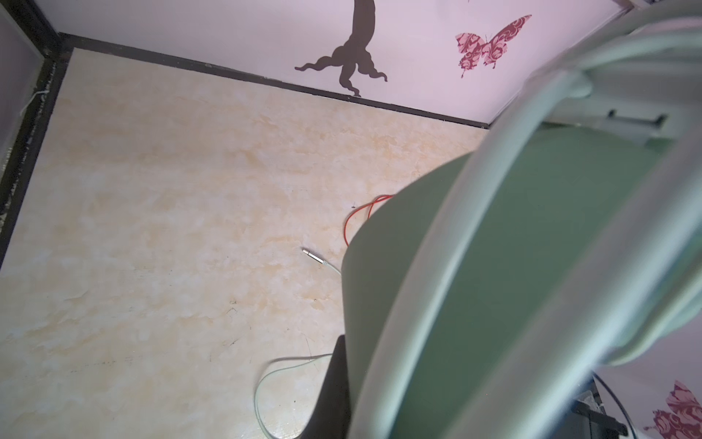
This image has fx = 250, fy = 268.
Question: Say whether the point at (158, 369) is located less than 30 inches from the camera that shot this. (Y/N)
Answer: Y.

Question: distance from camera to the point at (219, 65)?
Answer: The camera is 22.6 inches from the point at (219, 65).

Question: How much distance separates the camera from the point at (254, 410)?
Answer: 15.1 inches from the camera.

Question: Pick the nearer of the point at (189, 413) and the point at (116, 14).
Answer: It looks like the point at (189, 413) is nearer.

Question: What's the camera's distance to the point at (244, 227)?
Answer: That's 18.4 inches.

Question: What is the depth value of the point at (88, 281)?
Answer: 14.2 inches, roughly.

